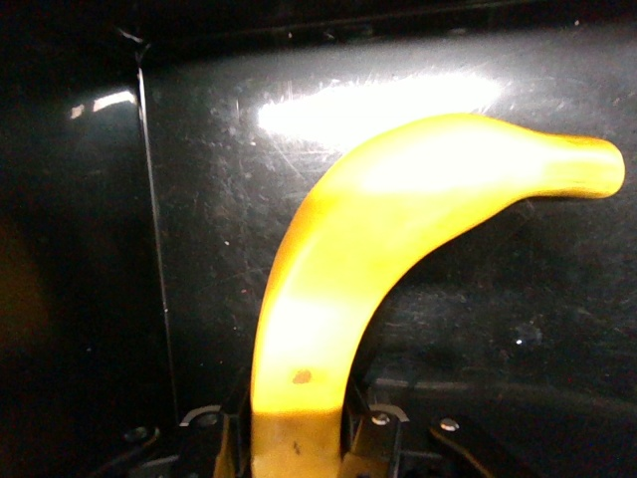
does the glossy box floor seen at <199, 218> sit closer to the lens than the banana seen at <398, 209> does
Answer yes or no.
no
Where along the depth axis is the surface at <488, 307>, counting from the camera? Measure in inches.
5.5 in
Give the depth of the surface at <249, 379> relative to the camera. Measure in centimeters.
14.9 cm
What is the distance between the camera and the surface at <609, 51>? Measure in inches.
4.5 in
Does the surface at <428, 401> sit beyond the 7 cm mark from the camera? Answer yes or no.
yes
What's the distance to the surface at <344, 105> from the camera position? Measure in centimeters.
13.7 cm
